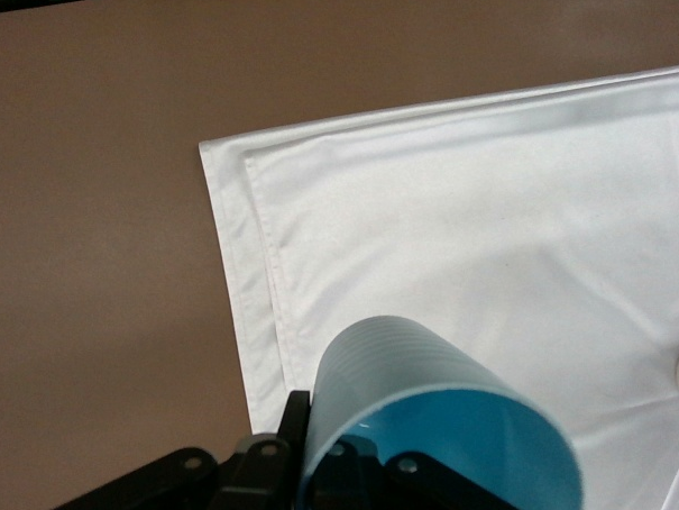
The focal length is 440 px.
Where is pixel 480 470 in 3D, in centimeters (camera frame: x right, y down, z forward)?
(5.6, 8.5, 16.8)

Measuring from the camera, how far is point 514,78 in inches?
17.49

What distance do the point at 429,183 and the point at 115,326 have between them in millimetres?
350

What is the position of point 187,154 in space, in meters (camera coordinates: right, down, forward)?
(-0.150, -0.100, 0.433)

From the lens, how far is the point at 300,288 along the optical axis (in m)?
0.441

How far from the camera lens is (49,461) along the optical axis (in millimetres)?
440

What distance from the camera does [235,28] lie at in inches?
16.95

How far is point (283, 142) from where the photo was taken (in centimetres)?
43.4

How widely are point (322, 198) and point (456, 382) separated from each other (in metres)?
0.329

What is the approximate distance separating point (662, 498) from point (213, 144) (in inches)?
24.22

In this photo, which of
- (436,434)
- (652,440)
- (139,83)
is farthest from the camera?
(652,440)

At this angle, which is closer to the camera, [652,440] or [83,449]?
[83,449]

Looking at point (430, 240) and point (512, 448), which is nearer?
point (512, 448)

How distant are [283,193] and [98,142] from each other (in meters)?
0.189

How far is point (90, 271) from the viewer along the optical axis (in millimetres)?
433

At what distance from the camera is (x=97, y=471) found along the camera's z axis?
442 millimetres

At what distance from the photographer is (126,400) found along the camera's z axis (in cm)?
44.1

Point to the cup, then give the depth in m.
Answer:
(428, 407), 0.188 m
